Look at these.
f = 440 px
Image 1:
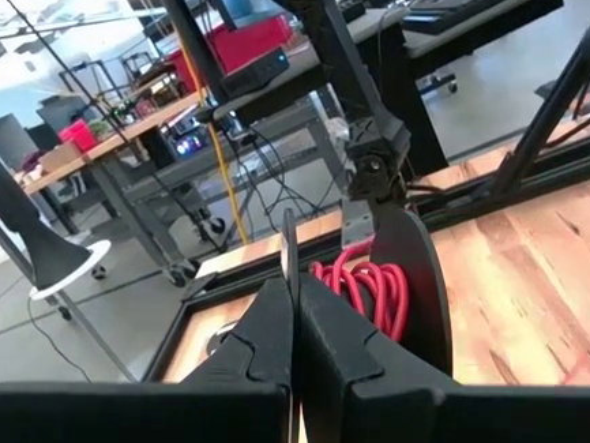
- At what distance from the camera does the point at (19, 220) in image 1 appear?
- 165.0 cm
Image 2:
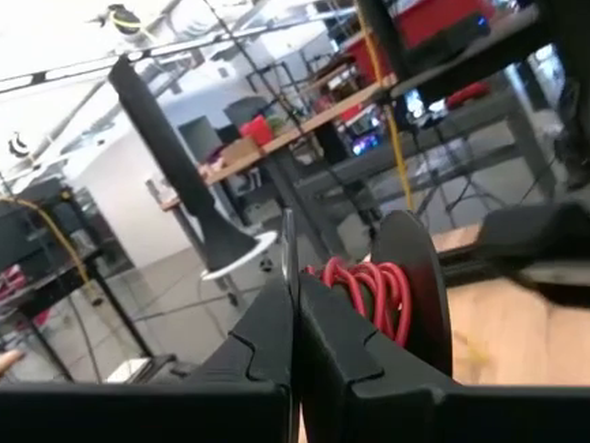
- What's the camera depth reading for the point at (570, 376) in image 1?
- 36.5 cm
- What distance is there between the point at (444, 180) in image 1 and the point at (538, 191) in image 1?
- 16.5 cm
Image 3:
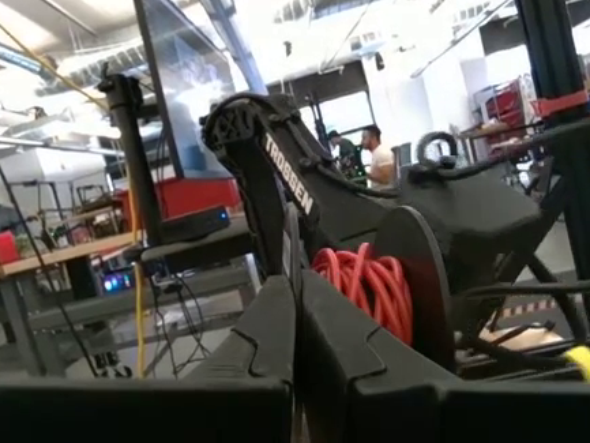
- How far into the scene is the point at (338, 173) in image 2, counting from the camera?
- 247.6 cm
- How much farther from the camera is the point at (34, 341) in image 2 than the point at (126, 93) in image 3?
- 151.3 cm
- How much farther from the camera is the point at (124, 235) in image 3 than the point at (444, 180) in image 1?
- 135.5 cm
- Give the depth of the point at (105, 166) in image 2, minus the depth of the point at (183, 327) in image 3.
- 328.9 cm
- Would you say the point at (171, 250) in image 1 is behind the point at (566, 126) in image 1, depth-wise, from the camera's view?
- yes
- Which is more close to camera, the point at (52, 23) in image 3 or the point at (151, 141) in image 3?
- the point at (151, 141) in image 3
